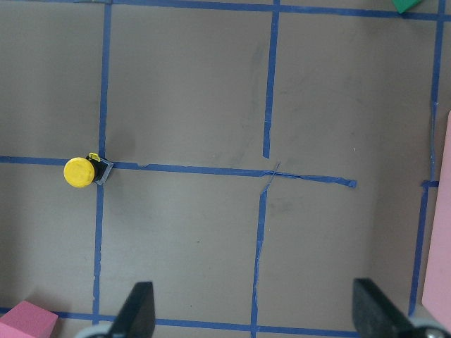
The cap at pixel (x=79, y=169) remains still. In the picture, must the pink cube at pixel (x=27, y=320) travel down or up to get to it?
up

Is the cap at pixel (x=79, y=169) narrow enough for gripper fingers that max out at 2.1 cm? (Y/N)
N

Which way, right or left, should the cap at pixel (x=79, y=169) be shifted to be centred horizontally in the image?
right

